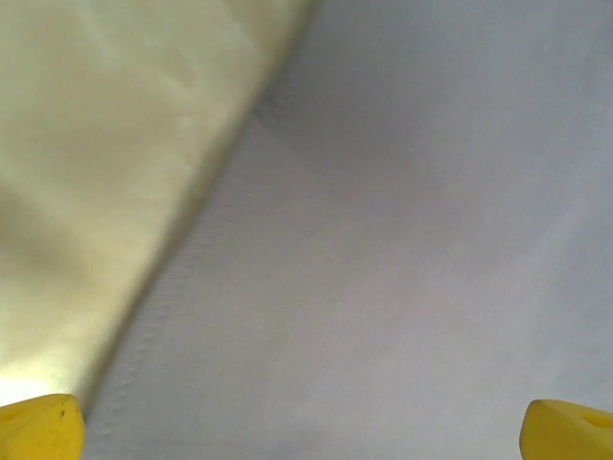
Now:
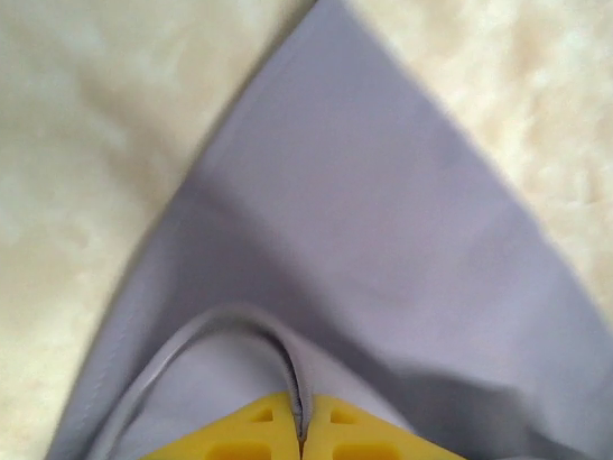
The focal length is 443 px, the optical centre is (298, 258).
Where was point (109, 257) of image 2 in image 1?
[213, 103]
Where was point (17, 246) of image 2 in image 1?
[113, 72]
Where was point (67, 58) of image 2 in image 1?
out of view
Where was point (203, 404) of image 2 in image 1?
[300, 291]
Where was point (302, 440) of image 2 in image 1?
on the gripper
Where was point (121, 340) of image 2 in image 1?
[219, 205]
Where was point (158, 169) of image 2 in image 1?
[276, 2]
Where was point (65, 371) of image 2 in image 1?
[158, 231]
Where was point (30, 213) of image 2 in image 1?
[129, 33]
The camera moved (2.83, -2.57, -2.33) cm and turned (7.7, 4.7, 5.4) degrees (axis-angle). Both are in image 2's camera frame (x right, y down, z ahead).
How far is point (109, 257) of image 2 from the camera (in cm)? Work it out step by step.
In image 1: (213, 103)
Lens distortion: small
With the camera's turn undone = (213, 103) rotated by (-7.7, -4.7, -5.4) degrees = (167, 175)
Disparity in y = 175 - 257 = -82 px
Pixels from centre = 175 - 258 = -83 px
Depth = (focal length · move down - pixels from centre · move ahead) / disparity = (443 · (-2.57) - (-83) · (-2.33)) / (-82) = (-1138.51 - 193.39) / (-82) = -1331.9 / (-82) = 16.2 cm
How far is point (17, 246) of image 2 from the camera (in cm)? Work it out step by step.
In image 1: (113, 72)
Lens distortion: small
With the camera's turn undone = (113, 72) rotated by (-7.7, -4.7, -5.4) degrees = (64, 152)
Disparity in y = 152 - 246 = -94 px
Pixels from centre = 152 - 258 = -106 px
Depth = (focal length · move down - pixels from centre · move ahead) / disparity = (443 · (-2.57) - (-106) · (-2.33)) / (-94) = (-1138.51 - 246.98) / (-94) = -1385.49 / (-94) = 14.7 cm
